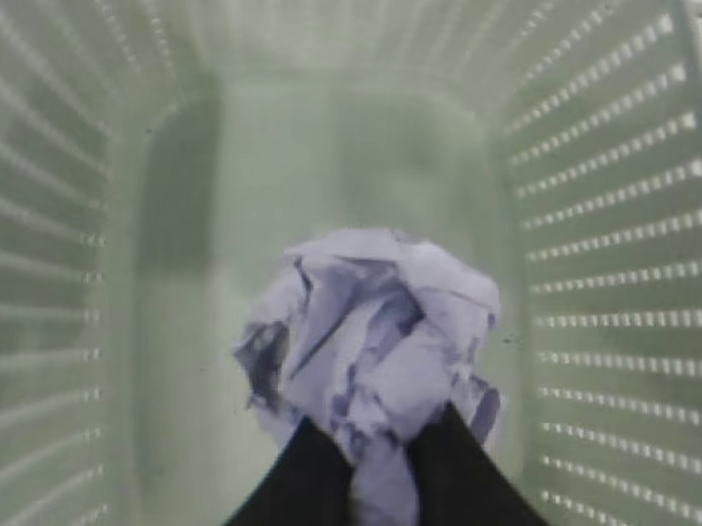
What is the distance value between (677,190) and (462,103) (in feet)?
0.293

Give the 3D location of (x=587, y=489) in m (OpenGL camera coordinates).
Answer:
(0.068, -0.065, -0.211)

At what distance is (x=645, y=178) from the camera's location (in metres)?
0.181

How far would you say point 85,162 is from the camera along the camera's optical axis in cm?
20.3

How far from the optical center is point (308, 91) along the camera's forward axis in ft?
0.778

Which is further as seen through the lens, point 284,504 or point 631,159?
point 631,159

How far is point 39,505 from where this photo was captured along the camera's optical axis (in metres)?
0.173

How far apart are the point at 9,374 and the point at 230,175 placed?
9.5 centimetres

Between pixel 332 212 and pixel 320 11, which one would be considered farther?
pixel 332 212

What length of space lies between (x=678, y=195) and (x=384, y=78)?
0.343 ft

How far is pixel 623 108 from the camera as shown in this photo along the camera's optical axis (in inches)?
7.30

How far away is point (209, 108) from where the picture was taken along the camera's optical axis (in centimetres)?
23.3

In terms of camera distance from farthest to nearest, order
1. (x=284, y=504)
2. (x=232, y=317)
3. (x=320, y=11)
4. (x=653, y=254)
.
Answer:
(x=232, y=317)
(x=320, y=11)
(x=653, y=254)
(x=284, y=504)

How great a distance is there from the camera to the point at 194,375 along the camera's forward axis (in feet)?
0.739

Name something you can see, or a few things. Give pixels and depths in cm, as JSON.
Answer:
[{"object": "crumpled waste paper", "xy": [372, 332], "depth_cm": 10.7}]

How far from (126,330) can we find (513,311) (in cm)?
12.1

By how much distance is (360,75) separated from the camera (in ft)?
0.776

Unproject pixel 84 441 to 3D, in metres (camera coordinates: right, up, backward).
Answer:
(-0.072, -0.048, -0.204)
